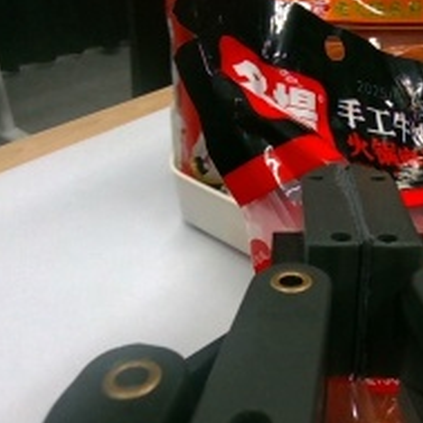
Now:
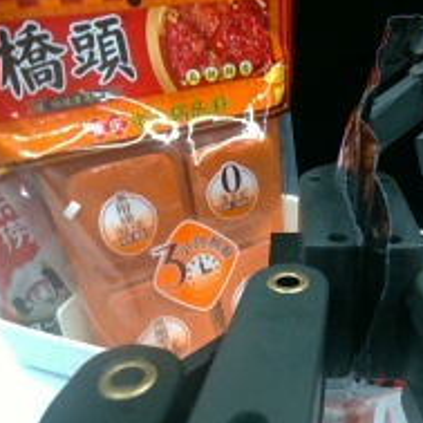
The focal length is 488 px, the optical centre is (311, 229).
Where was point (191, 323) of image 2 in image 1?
hidden
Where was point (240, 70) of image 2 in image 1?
out of view
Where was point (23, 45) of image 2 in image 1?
out of view
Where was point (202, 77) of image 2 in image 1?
out of view
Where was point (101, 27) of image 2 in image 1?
out of view
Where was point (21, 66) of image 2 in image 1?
out of view
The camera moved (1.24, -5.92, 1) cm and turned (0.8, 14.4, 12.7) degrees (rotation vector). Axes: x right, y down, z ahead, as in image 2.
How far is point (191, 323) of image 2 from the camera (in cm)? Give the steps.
Same point in image 1: hidden, so can't triangulate
Depth ~ 31.1 cm
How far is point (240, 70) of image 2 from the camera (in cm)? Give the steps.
Same point in image 1: out of view, so can't triangulate
Depth ~ 29.7 cm
